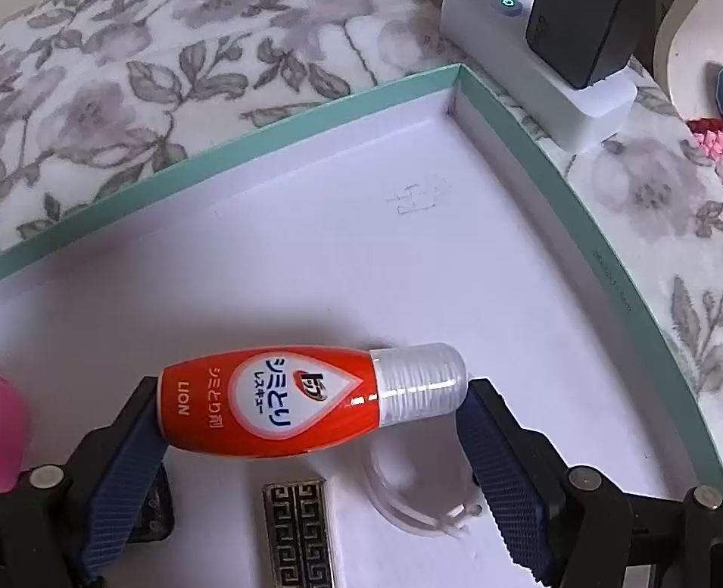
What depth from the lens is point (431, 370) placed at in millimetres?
110

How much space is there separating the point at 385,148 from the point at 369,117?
1.7cm

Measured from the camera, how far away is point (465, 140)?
0.686 ft

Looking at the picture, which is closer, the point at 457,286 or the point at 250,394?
the point at 250,394

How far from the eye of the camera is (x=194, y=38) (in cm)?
24.8

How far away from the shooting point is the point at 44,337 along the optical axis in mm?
177

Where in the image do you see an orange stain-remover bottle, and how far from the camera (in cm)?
(295, 399), 10.3 cm

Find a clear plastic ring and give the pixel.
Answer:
(416, 498)

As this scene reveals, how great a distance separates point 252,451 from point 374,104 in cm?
15.3

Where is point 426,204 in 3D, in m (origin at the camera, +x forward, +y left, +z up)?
(0.197, -0.028, 0.038)

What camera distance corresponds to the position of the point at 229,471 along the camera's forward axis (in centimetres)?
15.8

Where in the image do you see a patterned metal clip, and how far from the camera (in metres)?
[306,581], 0.129 metres

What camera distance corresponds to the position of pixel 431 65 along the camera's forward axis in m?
0.230

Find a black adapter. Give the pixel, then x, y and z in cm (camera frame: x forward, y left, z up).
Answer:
(587, 20), at (15.4, -9.8, 11.0)

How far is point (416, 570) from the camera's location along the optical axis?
0.144 metres

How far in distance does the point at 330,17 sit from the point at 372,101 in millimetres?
105

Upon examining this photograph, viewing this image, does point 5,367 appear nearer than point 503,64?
Yes

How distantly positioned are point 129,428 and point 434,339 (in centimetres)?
11.7

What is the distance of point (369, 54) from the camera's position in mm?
234

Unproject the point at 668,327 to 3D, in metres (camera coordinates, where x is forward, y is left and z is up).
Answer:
(0.174, -0.137, -0.017)

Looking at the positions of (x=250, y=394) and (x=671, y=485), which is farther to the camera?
(x=671, y=485)

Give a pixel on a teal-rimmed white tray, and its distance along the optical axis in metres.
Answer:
[182, 172], 0.177 metres
